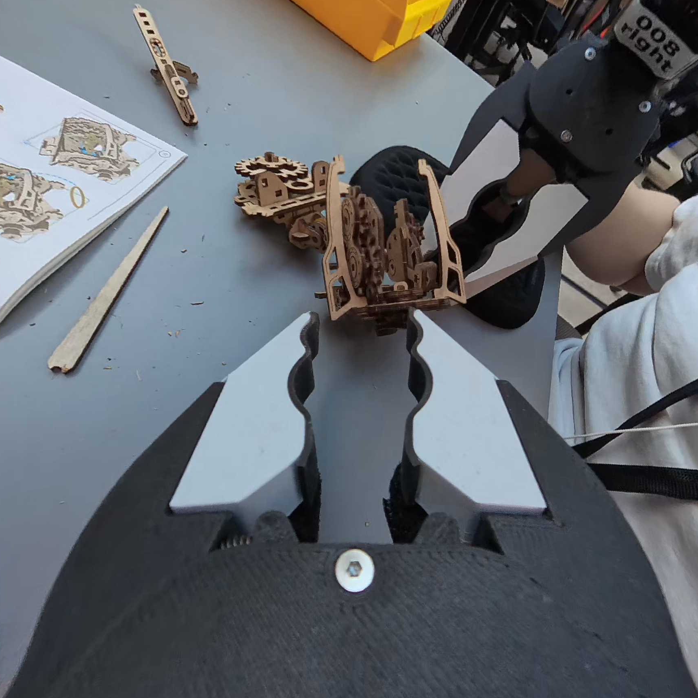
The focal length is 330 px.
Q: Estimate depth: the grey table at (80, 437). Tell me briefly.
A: Looks like 5.3 in.
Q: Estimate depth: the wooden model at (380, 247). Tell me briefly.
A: Looks like 5.6 in.
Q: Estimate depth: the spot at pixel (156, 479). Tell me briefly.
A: Looks like 2.8 in.
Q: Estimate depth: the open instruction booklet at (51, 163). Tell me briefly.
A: Looks like 6.9 in.
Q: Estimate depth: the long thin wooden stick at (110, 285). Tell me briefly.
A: Looks like 6.3 in.
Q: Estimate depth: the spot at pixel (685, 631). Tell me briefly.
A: Looks like 6.0 in.
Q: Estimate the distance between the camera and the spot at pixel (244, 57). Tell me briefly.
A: Somewhere near 11.2 in.
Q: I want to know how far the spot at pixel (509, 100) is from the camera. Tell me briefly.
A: 6.9 in, roughly.
